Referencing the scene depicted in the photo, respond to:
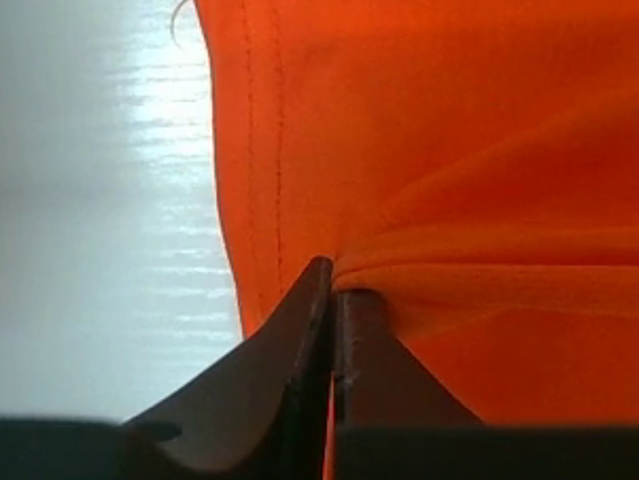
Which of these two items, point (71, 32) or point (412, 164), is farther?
point (71, 32)

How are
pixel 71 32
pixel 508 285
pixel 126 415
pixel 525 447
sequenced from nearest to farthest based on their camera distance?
pixel 525 447, pixel 508 285, pixel 71 32, pixel 126 415

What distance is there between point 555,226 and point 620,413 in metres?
0.052

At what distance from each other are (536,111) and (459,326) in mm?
51

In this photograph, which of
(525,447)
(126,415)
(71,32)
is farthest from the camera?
(126,415)

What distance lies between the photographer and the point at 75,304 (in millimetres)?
221

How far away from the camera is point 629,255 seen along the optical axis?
16.8 centimetres

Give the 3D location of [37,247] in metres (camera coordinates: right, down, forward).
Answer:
(-0.072, 0.002, 0.219)

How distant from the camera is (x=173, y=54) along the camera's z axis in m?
0.200

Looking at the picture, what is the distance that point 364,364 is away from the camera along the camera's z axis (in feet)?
0.313

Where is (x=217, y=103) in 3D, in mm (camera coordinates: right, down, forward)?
(-23, -31, 188)

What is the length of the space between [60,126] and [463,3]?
104 millimetres

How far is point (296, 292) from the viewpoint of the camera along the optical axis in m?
0.124

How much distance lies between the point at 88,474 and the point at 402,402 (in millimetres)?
53

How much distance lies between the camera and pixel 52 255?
0.219 metres

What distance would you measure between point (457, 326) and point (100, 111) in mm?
100

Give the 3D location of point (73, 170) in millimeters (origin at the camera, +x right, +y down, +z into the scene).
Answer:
(-61, -18, 212)

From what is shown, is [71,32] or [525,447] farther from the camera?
[71,32]

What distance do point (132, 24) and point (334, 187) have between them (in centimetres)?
6.5

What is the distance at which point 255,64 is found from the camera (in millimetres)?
183

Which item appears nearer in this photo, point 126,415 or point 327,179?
point 327,179

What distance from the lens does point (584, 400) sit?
192 millimetres

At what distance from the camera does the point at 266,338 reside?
10.4 centimetres
